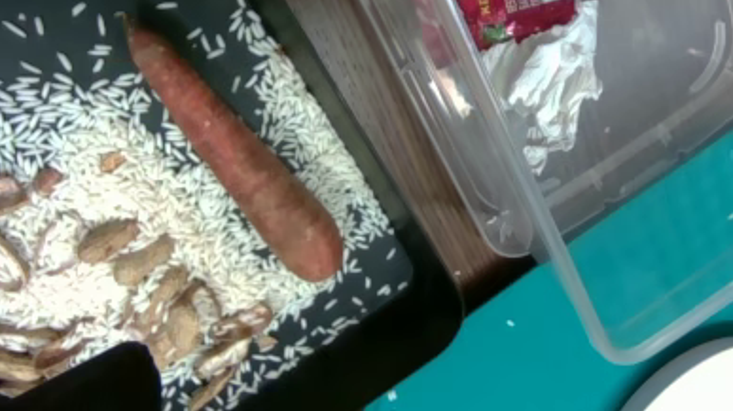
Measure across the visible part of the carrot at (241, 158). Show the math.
Real size ≈ 12.6 cm
Opposite edges: (127, 15), (334, 274)
Apparent size = √((334 − 127)² + (274 − 15)²) = 332 px
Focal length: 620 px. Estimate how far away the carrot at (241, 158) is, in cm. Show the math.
Depth = focal length × real size ÷ apparent size = 620 × 12.6 ÷ 332 = 23.5 cm
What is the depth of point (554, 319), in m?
0.358
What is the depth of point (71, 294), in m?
0.242
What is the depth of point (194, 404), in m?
0.281
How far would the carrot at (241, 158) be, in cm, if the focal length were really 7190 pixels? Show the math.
Depth = focal length × real size ÷ apparent size = 7190 × 12.6 ÷ 332 = 272.9 cm
